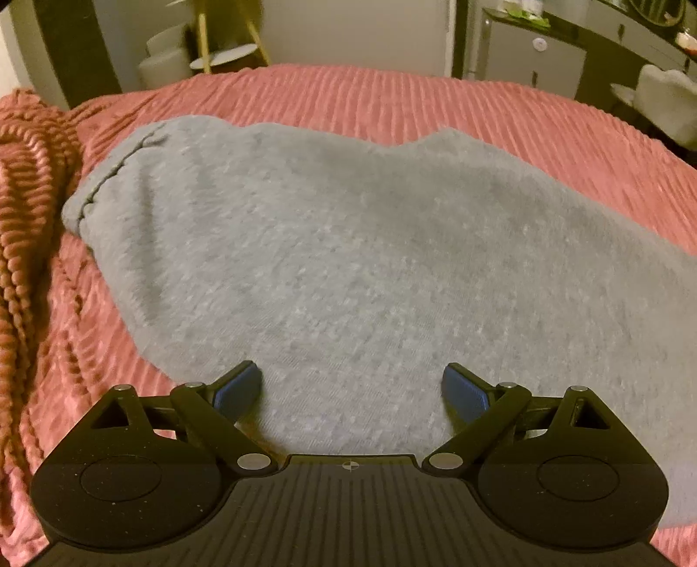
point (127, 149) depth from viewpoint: 9.3 inches
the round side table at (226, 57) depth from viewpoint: 56.5 inches
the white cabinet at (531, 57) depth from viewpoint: 35.7 inches
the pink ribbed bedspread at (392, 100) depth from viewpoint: 13.1 inches
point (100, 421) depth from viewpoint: 2.5 inches
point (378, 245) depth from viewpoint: 8.2 inches
